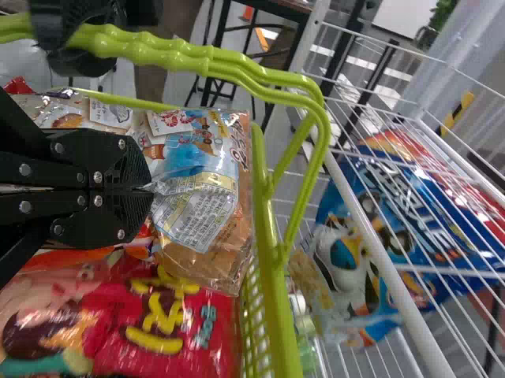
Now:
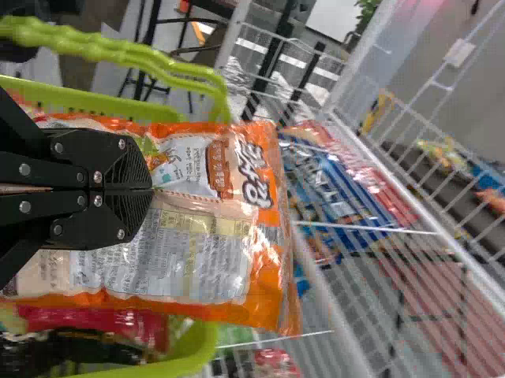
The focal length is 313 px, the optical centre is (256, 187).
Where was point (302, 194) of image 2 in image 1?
[389, 217]
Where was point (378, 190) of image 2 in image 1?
[489, 217]
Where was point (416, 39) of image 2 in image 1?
out of view
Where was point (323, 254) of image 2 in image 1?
[416, 294]
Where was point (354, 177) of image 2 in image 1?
[455, 200]
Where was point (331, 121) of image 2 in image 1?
[421, 130]
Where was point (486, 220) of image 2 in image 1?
out of view
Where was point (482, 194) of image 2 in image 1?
out of view
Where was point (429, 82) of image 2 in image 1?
out of view
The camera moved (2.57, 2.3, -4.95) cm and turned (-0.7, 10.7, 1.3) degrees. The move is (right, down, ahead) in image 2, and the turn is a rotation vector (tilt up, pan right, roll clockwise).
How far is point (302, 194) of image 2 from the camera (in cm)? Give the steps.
Same point in image 1: (389, 217)
Lens distortion: small
Without the rotation = (389, 217) rotated by (0.7, -10.7, -1.3) degrees = (325, 209)
Shift in x = 325 - 302 = 23 px
Pixels from centre = 325 - 256 = 69 px
Depth = (focal length · move right - pixels from centre · move ahead) / shift = (313 · 2.57 - 69 · (-4.95)) / 23 = (804.41 - (-341.55)) / 23 = 1145.96 / 23 = 49.8 cm
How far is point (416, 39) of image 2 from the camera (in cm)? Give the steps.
Same point in image 1: out of view, so can't triangulate
Depth by eye ≈ 185.7 cm
